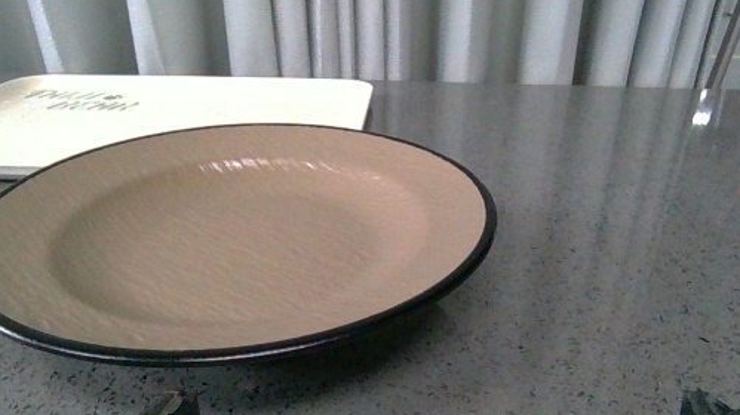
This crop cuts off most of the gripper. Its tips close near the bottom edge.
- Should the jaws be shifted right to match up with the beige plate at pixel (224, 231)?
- no
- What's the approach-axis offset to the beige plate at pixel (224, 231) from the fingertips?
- 195 millimeters
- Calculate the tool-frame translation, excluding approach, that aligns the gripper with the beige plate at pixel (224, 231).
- left by 87 millimeters, then down by 62 millimeters
